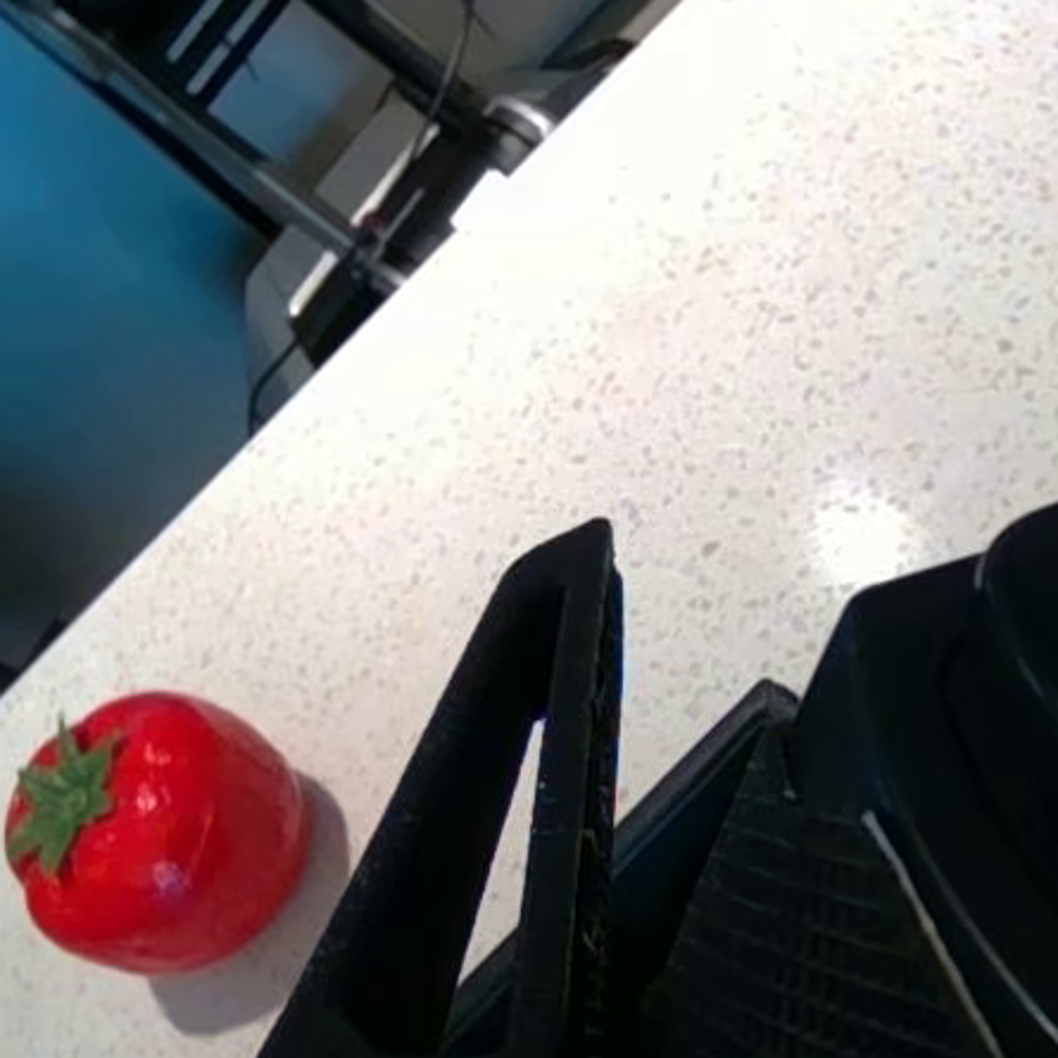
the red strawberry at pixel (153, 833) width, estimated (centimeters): 8.1
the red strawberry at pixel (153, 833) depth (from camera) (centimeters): 40.4
